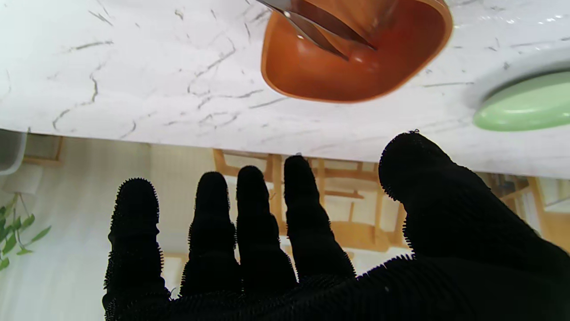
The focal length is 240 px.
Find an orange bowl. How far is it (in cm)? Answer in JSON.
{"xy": [305, 72], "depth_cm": 17.7}
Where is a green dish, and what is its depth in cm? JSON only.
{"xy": [529, 106], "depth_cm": 22.2}
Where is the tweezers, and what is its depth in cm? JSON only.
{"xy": [325, 20], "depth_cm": 14.4}
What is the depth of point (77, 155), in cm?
55.5
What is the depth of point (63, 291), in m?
0.477
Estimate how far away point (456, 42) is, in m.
0.168
